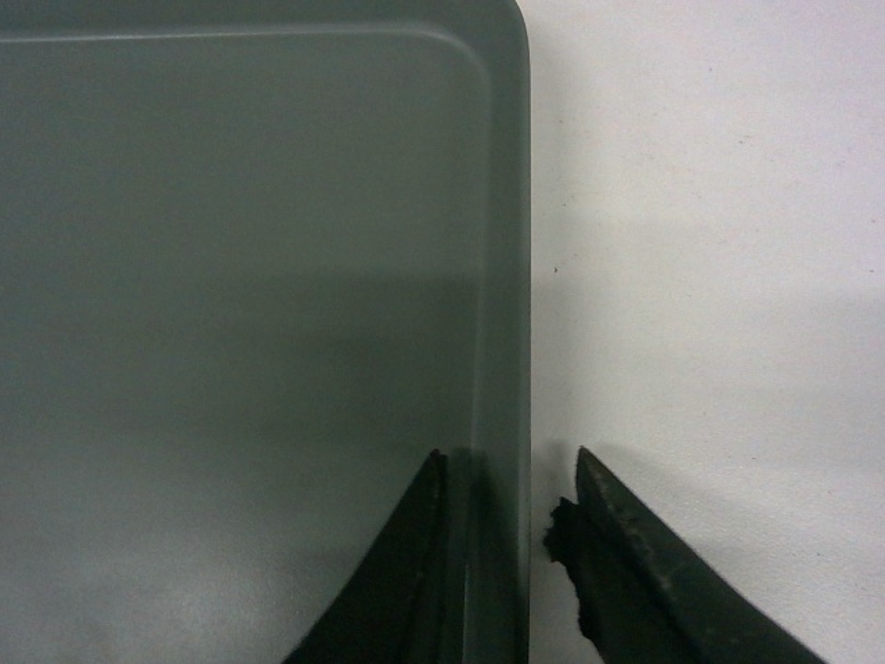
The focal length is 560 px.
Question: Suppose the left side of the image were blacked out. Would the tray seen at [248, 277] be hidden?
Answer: yes

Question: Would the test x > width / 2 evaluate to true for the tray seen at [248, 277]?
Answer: no

